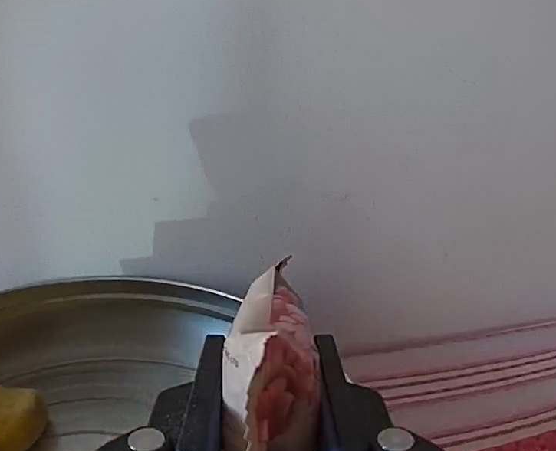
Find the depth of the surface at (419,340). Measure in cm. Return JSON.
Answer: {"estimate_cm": 29.9}
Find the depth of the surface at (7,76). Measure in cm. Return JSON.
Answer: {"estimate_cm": 19.6}
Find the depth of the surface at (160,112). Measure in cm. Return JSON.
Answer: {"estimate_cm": 21.7}
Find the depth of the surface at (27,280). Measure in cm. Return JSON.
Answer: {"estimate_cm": 23.6}
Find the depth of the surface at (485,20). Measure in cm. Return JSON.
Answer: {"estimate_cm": 22.1}
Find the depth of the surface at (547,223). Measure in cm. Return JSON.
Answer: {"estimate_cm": 27.6}
